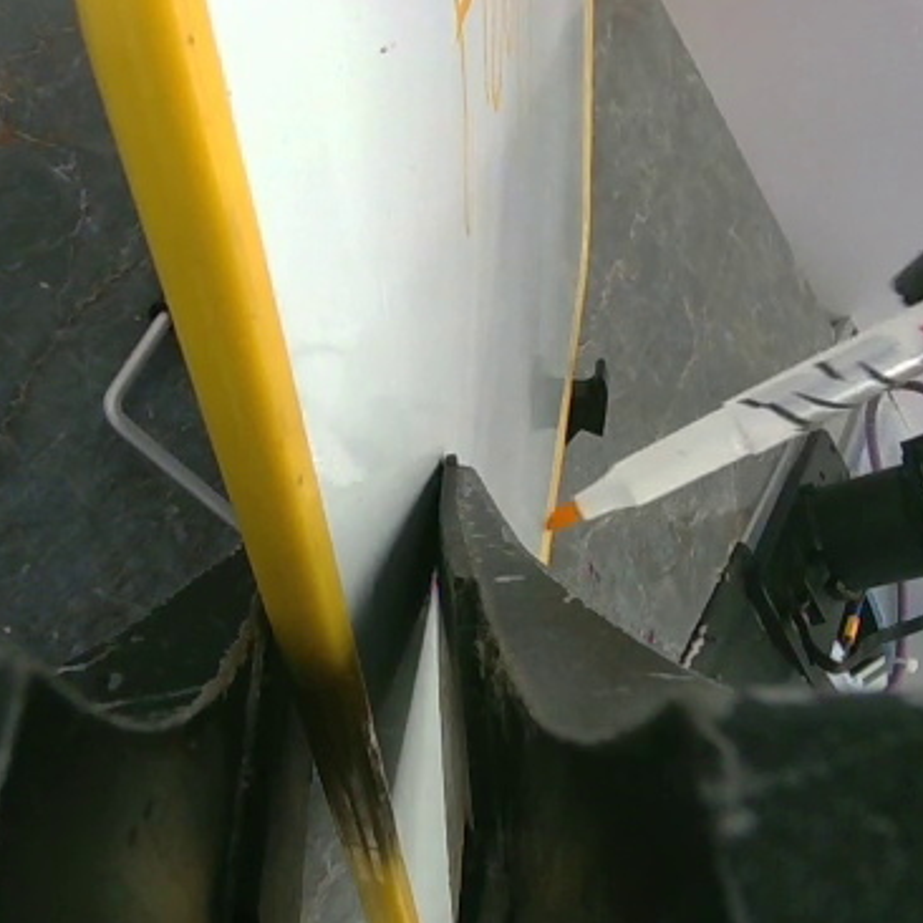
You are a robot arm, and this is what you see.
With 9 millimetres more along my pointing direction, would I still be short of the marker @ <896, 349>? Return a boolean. True
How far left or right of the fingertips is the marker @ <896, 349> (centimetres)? 8.4 centimetres to the right
